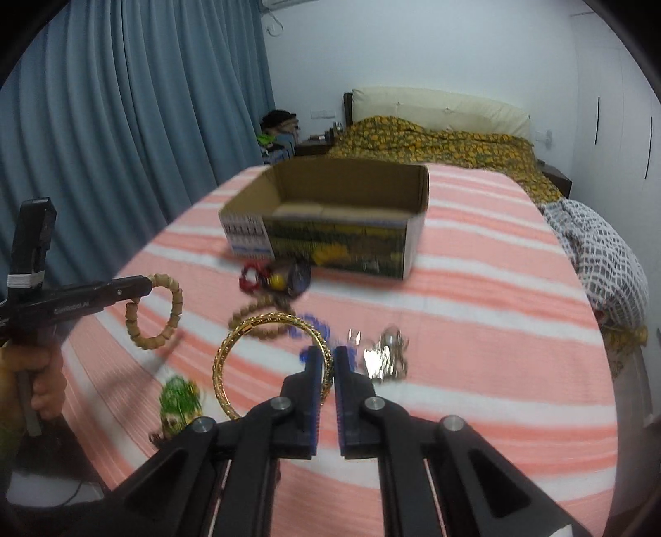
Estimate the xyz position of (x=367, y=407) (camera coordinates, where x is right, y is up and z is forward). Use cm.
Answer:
(1.3, -3.8, 7.2)

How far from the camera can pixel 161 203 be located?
129.8cm

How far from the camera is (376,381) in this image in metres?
0.223

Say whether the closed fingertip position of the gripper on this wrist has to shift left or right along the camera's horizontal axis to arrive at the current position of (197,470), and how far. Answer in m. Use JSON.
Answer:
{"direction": "left", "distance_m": 0.032}

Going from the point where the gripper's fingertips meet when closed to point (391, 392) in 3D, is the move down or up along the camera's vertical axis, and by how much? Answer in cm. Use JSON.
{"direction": "down", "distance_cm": 6.1}

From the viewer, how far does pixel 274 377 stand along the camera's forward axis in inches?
9.41

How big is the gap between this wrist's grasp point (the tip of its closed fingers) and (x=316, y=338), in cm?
1.1

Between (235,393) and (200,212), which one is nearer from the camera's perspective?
(235,393)

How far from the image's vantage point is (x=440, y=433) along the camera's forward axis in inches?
2.33

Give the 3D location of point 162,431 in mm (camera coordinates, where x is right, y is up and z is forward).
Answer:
(-168, -150, 189)

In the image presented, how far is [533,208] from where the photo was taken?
413 mm

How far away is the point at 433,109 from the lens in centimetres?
161.6

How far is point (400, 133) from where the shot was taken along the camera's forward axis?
168.5 centimetres

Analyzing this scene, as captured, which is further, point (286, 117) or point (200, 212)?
point (286, 117)

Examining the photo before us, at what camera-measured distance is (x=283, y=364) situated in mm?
249

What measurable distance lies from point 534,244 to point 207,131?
1.930 m

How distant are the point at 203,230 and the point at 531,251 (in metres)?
0.628

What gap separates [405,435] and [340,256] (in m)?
0.272

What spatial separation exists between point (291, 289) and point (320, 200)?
0.258 metres

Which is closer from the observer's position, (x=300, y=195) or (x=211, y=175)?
(x=300, y=195)

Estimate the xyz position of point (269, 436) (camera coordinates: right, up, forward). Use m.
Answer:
(-0.016, -0.043, 0.062)

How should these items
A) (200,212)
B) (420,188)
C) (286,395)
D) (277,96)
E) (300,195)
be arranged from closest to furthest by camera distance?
(286,395), (420,188), (300,195), (200,212), (277,96)

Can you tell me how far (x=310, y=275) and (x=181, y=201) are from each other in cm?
153.5

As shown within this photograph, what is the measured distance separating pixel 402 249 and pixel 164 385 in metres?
0.320

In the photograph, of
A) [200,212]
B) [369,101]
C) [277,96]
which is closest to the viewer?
[200,212]

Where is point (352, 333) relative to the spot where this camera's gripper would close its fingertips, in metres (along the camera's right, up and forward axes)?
(0.027, -0.014, 0.138)

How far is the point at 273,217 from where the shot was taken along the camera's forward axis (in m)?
0.310
